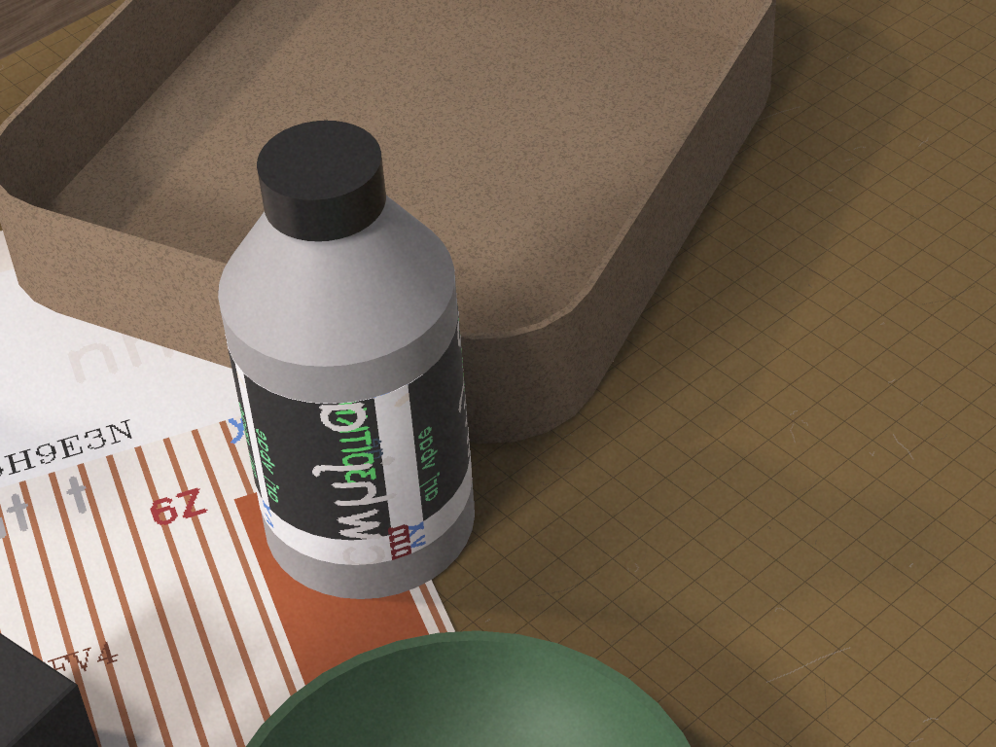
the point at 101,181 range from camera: 676 mm
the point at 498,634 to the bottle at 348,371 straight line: 78 mm
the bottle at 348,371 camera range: 485 mm
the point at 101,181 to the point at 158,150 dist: 23 mm
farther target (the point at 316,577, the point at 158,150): the point at 158,150
